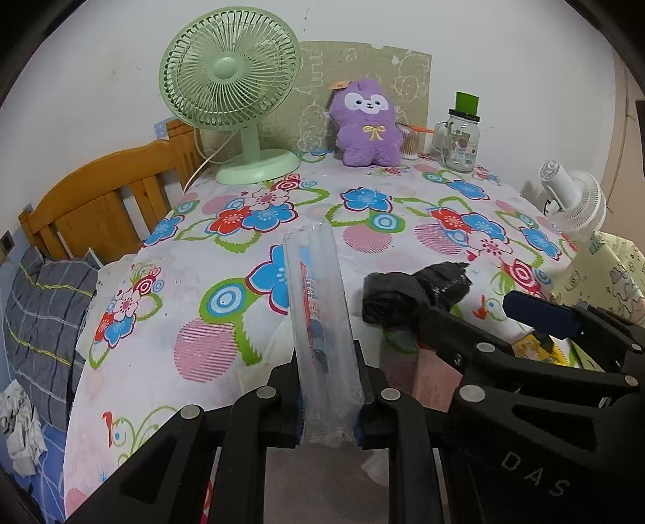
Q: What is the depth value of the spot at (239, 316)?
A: 19.4 centimeters
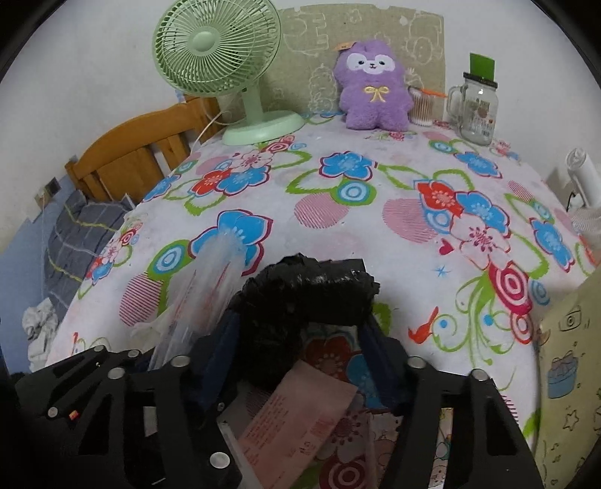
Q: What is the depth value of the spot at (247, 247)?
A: 19.9 centimeters
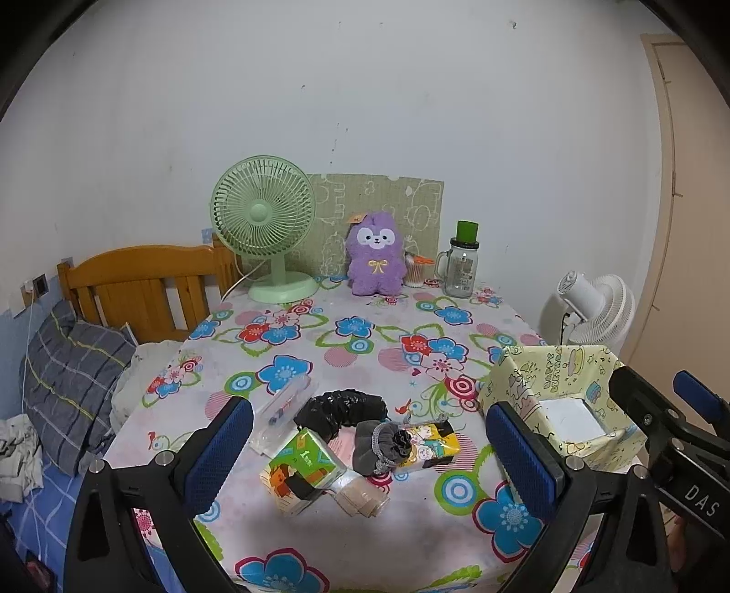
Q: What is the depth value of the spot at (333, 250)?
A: 74.9 centimeters
